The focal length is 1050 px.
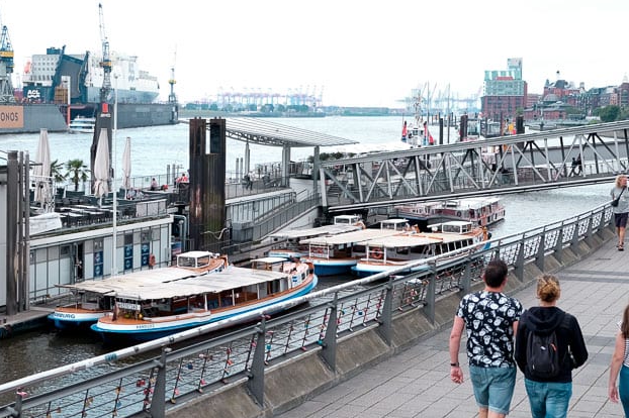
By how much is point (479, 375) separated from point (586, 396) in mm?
3377

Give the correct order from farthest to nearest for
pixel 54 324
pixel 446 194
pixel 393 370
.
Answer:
pixel 446 194 > pixel 54 324 > pixel 393 370

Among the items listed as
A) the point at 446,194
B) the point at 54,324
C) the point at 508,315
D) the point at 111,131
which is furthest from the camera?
the point at 446,194

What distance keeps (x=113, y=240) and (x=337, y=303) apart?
28.7 meters

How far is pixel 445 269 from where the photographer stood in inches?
665

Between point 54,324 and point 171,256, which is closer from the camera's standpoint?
point 54,324

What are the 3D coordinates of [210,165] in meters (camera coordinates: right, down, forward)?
(-5.13, -2.18, 51.71)

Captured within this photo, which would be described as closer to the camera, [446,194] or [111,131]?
[111,131]

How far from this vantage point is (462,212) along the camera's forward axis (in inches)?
2665

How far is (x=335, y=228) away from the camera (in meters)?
57.5

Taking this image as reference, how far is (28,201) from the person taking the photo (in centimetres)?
3497

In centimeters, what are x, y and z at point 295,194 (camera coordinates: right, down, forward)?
(-117, -90, 6457)

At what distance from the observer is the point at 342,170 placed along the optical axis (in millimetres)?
67866

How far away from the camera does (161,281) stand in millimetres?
36607

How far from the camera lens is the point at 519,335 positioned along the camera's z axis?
804 cm

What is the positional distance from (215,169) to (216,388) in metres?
42.4

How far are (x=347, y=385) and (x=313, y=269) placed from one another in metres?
37.3

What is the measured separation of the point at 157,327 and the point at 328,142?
1411 inches

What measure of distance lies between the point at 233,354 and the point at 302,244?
43.4 meters

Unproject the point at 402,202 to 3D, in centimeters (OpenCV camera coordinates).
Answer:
(529, -40, 6425)

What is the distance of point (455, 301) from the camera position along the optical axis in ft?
55.6

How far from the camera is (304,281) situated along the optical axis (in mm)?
42222

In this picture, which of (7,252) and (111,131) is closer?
(7,252)
